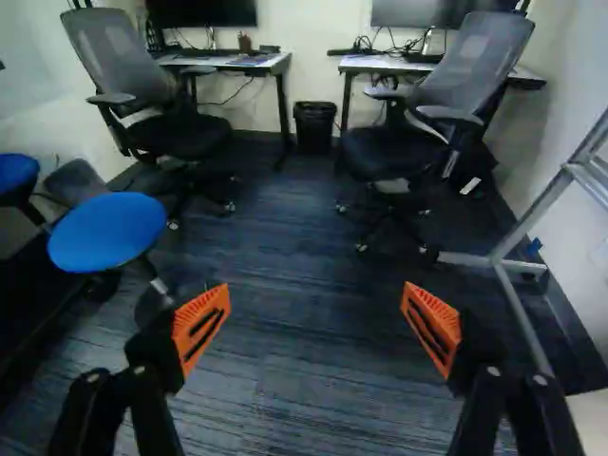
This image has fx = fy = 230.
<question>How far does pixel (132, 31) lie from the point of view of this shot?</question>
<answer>~116.2 centimeters</answer>
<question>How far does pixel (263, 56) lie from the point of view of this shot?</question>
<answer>~165.5 centimeters</answer>
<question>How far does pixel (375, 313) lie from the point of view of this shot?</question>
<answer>~108.8 centimeters</answer>
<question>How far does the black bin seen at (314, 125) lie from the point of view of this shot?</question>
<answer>~196.2 centimeters</answer>
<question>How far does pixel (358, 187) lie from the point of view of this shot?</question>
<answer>~180.2 centimeters</answer>
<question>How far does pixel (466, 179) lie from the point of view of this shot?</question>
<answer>~170.2 centimeters</answer>
